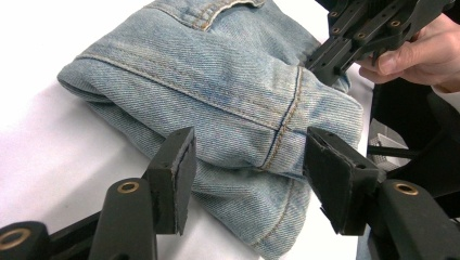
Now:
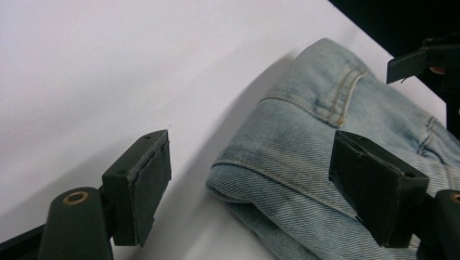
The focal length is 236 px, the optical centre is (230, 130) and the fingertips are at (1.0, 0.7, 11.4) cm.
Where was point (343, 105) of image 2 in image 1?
[212, 13]
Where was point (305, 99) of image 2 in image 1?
[175, 7]
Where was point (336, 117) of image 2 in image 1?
[201, 22]
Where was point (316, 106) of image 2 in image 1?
[184, 14]
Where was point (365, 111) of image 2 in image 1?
[242, 29]
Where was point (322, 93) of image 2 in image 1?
[195, 4]
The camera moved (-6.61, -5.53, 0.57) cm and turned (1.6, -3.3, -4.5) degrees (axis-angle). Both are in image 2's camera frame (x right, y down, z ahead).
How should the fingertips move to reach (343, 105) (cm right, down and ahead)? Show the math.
In image 1: (212, 13)
Lens distortion: small
Without the rotation = (212, 13) rotated by (-1.6, 3.3, 4.5) degrees = (235, 21)
Parallax in x = 235 - 343 = -108 px
Pixels from centre = 235 - 230 = 5 px
Depth = (focal length · move right - pixels from centre · move ahead) / parallax = (236 · (-6.61) - 5 · 0.57) / (-108) = (-1559.96 - 2.85) / (-108) = -1562.81 / (-108) = 14.5 cm
Right of the camera = (x - centre x) · depth / focal length = (343 - 230) · 14.5 / 236 = 6.9 cm
Down from the camera = (y - centre y) · depth / focal length = (105 - 130) · 14.5 / 236 = -1.5 cm
Offset = (right, down, depth) - fingertips = (6.9, -1.5, 14.5) - (1.0, 0.7, 11.4) = (5.9, -2.2, 3.1) cm
Would closing now pinch that exact spot? no
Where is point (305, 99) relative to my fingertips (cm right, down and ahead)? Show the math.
In image 1: (175, 7)
Lens distortion: small
Without the rotation = (175, 7) rotated by (-1.6, 3.3, 4.5) degrees = (199, 13)
Parallax in x = 199 - 305 = -106 px
Pixels from centre = 199 - 230 = -31 px
Depth = (focal length · move right - pixels from centre · move ahead) / parallax = (236 · (-6.61) - (-31) · 0.57) / (-106) = (-1559.96 - (-17.67)) / (-106) = -1542.29 / (-106) = 14.5 cm
Right of the camera = (x - centre x) · depth / focal length = (305 - 230) · 14.5 / 236 = 4.6 cm
Down from the camera = (y - centre y) · depth / focal length = (99 - 130) · 14.5 / 236 = -1.9 cm
Offset = (right, down, depth) - fingertips = (4.6, -1.9, 14.5) - (1.0, 0.7, 11.4) = (3.6, -2.6, 3.1) cm
Would closing now pinch that exact spot? no
